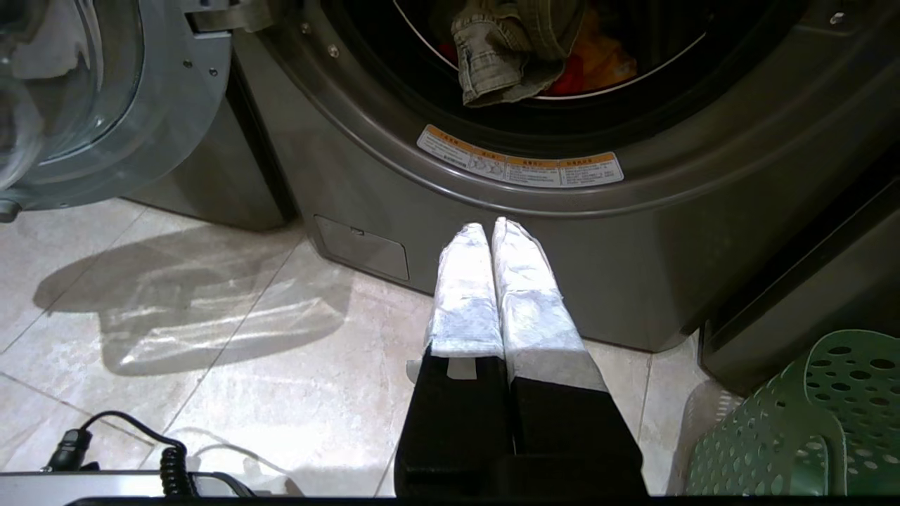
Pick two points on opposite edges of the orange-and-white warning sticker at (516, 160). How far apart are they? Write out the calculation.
True span ≈ 23.9 cm
Edge pixels: (418, 146), (623, 177)
Span in the image = √((623 − 418)² + (177 − 146)²) = 207 px
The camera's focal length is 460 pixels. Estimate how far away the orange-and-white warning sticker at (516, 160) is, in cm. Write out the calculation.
Distance from the camera = focal length × true span ÷ span in the image = 460 × 23.9 ÷ 207 = 53.1 cm
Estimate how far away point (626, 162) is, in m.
0.484
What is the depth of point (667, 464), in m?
0.656
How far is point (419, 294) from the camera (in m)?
0.809
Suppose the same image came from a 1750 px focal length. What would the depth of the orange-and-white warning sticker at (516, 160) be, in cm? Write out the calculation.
Distance from the camera = focal length × true span ÷ span in the image = 1750 × 23.9 ÷ 207 = 202.1 cm
